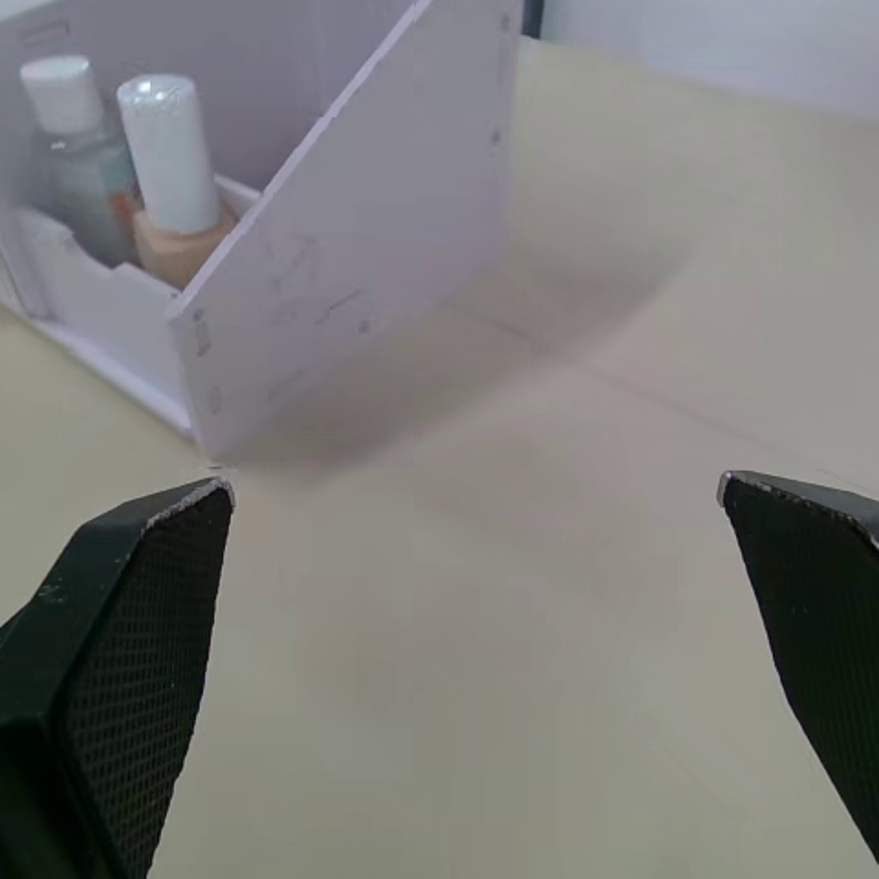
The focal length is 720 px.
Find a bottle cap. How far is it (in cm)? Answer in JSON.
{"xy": [160, 105], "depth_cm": 21.5}
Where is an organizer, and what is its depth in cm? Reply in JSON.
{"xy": [359, 114], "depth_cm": 24.1}
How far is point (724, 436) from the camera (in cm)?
28.3
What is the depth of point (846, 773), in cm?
7.3
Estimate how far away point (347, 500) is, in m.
0.262
